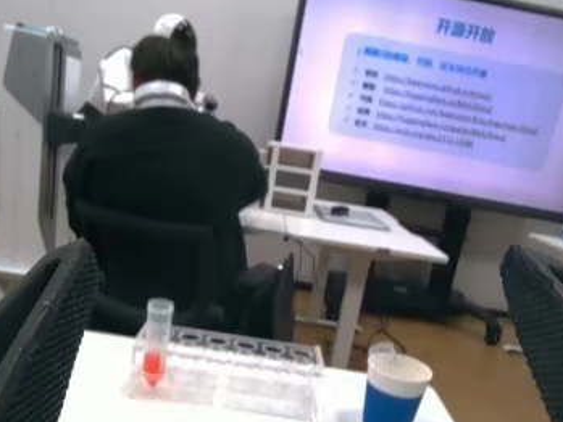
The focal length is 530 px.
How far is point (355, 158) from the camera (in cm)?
318.2
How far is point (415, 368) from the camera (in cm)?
65.4
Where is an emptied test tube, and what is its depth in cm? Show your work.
Location: (158, 306)
Opposite edges: (154, 386), (161, 299)
Apparent size = sqrt((161 - 154)^2 + (386 - 299)^2) = 87 px
Physical size: about 11.3 cm
Depth = focal length * physical size / apparent size = 530 * 11.3 / 87 = 68.8 cm
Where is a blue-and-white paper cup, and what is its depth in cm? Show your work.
Location: (399, 374)
Opposite edges: (367, 393), (421, 398)
Apparent size = sqrt((421 - 367)^2 + (398 - 393)^2) = 54 px
Physical size: about 6.4 cm
Depth = focal length * physical size / apparent size = 530 * 6.4 / 54 = 62.8 cm
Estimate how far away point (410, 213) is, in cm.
341.8
